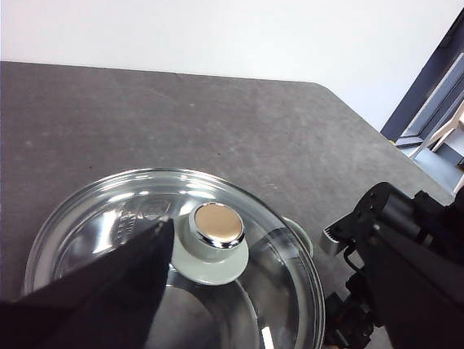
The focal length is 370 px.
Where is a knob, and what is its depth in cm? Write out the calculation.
Location: (218, 226)
Opposite edges: (200, 206), (237, 242)
Apparent size = sqrt((237 - 200)^2 + (242 - 206)^2) = 52 px
True size ≈ 4.1 cm
Depth = focal length * true size / apparent size = 370 * 4.1 / 52 = 29.2 cm
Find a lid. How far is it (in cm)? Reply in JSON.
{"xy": [97, 226], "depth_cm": 31.7}
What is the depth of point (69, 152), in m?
0.543
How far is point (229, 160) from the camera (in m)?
0.686
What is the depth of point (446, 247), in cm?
33.9
